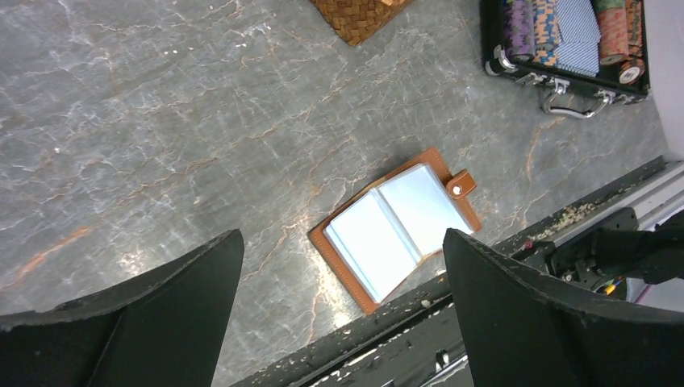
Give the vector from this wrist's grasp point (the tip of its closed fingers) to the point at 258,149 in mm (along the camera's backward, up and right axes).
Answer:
(-175, 61, -81)

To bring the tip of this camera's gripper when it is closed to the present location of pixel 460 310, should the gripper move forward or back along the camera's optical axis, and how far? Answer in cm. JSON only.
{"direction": "back", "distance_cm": 2.0}

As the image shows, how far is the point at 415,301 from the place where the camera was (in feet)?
1.266

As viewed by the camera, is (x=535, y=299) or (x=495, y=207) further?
(x=495, y=207)

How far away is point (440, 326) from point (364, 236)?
0.464 ft

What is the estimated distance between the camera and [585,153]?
0.505 meters

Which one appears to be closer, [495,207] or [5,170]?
[5,170]

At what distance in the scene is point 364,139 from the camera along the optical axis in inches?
14.46

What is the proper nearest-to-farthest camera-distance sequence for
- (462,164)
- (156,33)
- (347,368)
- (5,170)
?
1. (5,170)
2. (156,33)
3. (347,368)
4. (462,164)

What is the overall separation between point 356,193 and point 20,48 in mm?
294

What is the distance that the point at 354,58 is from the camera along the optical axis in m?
0.371

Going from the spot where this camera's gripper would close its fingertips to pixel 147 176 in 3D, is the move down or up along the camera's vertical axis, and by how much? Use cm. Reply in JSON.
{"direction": "up", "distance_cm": 3.3}

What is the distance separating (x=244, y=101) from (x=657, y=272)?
0.489m

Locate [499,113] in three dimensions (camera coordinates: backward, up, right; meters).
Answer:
(-0.445, 0.105, 0.194)

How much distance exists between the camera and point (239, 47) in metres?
0.325

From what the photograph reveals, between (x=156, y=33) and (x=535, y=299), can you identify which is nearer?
(x=535, y=299)

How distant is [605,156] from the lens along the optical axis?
1.713 ft

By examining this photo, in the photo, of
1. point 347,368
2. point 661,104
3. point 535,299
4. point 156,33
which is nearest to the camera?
point 535,299

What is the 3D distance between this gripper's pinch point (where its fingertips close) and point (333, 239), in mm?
187

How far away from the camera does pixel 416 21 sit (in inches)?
16.00

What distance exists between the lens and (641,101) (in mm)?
517

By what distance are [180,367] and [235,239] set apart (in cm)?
5.3

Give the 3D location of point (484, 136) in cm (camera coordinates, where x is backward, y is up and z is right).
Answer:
(-43.2, 7.3, 16.9)

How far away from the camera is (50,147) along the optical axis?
264 millimetres

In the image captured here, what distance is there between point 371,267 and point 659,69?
62.4 cm

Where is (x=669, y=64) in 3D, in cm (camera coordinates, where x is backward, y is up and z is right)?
(-57.4, 21.7, 53.2)

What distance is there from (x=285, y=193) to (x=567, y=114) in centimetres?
41.1
